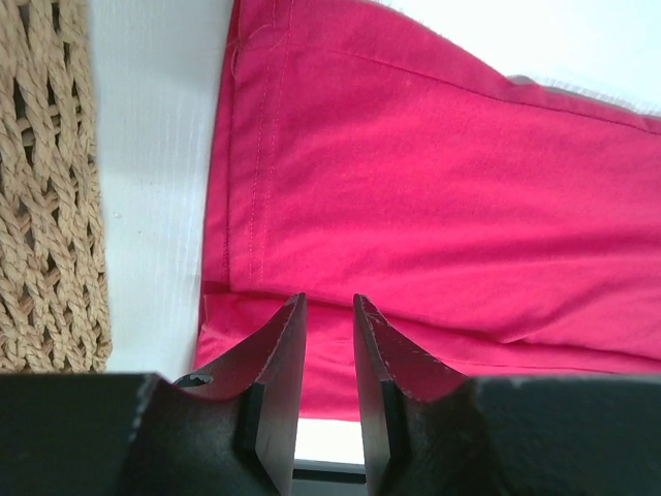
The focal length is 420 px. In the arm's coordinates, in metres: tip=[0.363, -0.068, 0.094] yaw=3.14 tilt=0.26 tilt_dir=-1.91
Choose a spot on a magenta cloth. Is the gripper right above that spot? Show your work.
Magenta cloth: at (384, 169)
Going straight down, the gripper lands at: (317, 193)
Error right in the image ≈ 0.033 m
Error up in the image ≈ 0.012 m
Image right, in the arm's axes = (cos(yaw), sin(yaw)) = (cos(3.14), sin(3.14)) = (-1.000, 0.002)
Image up, in the arm's axes = (-sin(yaw), cos(yaw)) = (-0.002, -1.000)
Move = error right * image right + error up * image up = 0.033 * (-1.000, 0.002) + 0.012 * (-0.002, -1.000) = (-0.033, -0.012) m
Target = tip + move = (0.363, -0.068) + (-0.033, -0.012) = (0.330, -0.080) m
Length of the move = sqrt((-0.033)^2 + (-0.012)^2) = 0.035 m
Lined up (within 0.02 m)? 0.035 >= 0.02, so no
